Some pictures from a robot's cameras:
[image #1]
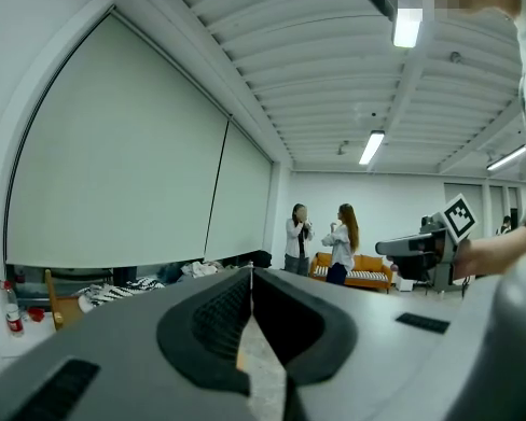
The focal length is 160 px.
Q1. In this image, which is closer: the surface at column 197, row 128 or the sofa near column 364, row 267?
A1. the surface at column 197, row 128

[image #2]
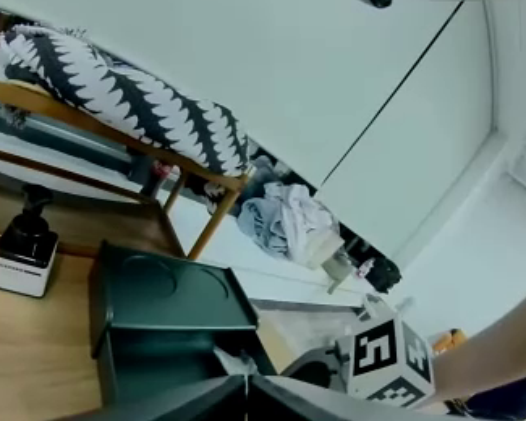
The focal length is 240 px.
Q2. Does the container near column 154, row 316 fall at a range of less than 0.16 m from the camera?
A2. no

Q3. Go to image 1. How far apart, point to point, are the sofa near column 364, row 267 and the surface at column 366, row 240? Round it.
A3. about 0.6 m

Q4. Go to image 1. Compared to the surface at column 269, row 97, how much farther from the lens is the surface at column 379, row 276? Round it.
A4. about 1.1 m

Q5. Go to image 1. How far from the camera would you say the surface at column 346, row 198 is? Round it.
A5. about 3.9 m

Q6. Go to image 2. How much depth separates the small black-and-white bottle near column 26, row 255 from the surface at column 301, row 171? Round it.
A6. about 1.0 m

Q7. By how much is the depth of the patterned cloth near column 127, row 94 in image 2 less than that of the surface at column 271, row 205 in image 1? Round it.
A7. 3.2 m

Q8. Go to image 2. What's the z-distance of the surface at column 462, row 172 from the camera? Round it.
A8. about 2.3 m

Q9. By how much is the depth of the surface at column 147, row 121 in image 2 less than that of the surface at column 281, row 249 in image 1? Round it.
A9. 3.7 m

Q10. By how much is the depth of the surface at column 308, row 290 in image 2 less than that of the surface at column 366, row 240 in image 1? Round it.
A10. 2.1 m

